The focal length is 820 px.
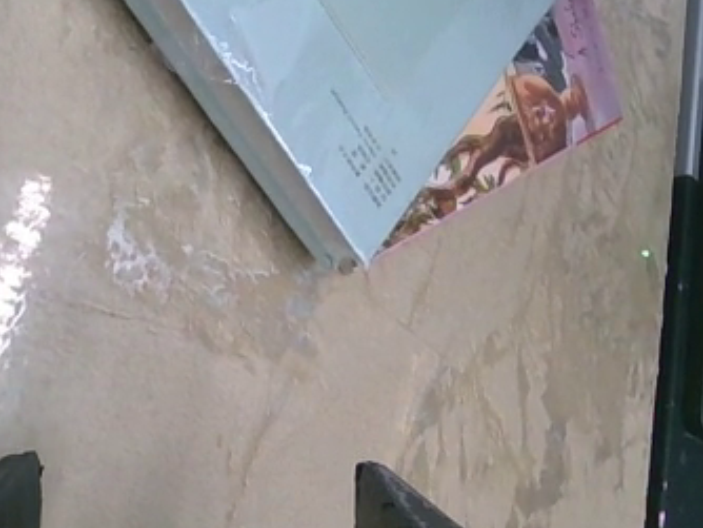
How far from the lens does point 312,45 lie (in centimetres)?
23.2

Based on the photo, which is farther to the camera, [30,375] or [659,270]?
[659,270]

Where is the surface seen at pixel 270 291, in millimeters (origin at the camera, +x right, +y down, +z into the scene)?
(-24, 8, 239)

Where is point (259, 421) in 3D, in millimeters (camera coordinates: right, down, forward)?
(-26, 45, 230)

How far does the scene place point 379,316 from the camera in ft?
0.892

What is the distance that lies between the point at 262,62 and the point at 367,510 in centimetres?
12.9

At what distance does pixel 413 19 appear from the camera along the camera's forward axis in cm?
26.5

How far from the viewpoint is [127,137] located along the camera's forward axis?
0.692 feet

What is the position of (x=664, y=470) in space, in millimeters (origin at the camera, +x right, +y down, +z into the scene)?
(144, 97, 395)

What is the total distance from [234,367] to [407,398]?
0.241ft

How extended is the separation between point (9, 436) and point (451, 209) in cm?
17.6

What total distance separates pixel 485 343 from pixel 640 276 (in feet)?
0.431

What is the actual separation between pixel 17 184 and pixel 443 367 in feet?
0.532

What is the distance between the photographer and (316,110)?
23.0 cm

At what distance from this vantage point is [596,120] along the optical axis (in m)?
0.380

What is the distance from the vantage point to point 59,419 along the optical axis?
186mm

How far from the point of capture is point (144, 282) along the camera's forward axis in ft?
0.684

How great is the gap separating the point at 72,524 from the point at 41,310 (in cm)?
5.2

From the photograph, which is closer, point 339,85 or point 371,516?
point 371,516

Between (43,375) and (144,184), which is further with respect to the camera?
(144,184)

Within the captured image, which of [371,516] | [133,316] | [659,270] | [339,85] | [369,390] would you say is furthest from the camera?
[659,270]

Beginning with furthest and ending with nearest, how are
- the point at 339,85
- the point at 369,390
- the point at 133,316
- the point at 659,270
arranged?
the point at 659,270
the point at 369,390
the point at 339,85
the point at 133,316

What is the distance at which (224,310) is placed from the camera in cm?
22.6
